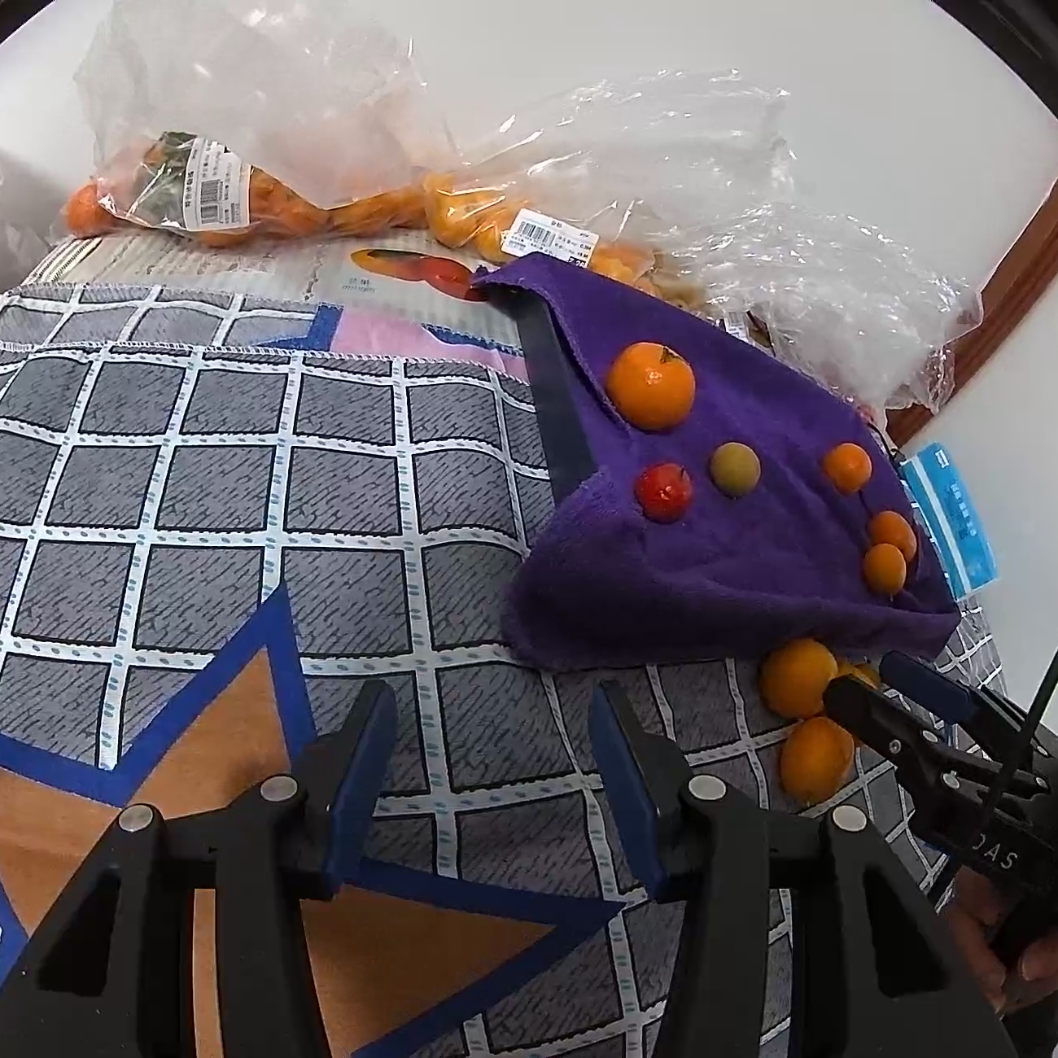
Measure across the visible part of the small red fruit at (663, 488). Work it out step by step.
True size ~ 2.3 cm
Edge pixels: (652, 466), (678, 518)
Apparent size = sqrt((678 - 652)**2 + (518 - 466)**2) = 58 px
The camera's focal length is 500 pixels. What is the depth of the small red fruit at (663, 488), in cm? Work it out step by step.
Distance from the camera = focal length * true size / apparent size = 500 * 2.3 / 58 = 19.8 cm
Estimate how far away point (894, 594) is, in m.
0.243
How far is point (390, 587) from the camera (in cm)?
14.2
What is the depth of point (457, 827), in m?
0.113
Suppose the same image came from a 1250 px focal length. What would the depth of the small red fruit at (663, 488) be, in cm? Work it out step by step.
Distance from the camera = focal length * true size / apparent size = 1250 * 2.3 / 58 = 49.6 cm
